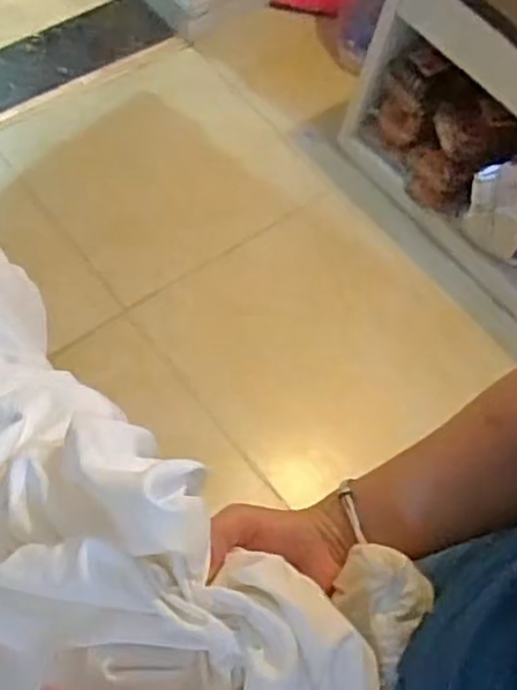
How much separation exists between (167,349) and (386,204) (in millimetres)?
651

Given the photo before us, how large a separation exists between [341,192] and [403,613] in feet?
5.261

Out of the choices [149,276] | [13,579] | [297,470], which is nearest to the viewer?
[13,579]

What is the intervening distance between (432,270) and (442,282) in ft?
0.117

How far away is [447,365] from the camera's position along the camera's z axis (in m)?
1.664

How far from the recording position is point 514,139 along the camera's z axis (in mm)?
1722

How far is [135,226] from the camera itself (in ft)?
5.923

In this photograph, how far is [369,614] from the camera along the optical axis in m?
0.440

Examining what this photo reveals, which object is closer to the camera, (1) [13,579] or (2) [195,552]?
(2) [195,552]

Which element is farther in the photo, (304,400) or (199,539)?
(304,400)

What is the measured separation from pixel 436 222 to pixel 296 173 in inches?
14.83

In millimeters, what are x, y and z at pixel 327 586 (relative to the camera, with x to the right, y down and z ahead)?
(42, 150, 468)

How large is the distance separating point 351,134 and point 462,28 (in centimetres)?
43.7

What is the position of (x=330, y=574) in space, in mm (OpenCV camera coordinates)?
(44, 143, 473)

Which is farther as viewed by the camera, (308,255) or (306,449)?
(308,255)

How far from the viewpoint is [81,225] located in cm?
174.4

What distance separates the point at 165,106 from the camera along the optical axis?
199.0 centimetres

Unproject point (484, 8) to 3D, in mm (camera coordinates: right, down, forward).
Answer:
(418, -631, 1632)

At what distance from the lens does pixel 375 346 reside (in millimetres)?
1682

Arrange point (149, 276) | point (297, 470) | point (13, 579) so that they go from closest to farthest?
1. point (13, 579)
2. point (297, 470)
3. point (149, 276)

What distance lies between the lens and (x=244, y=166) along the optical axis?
1.987 metres

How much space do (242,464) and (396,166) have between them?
799 millimetres

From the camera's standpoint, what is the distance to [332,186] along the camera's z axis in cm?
195.9
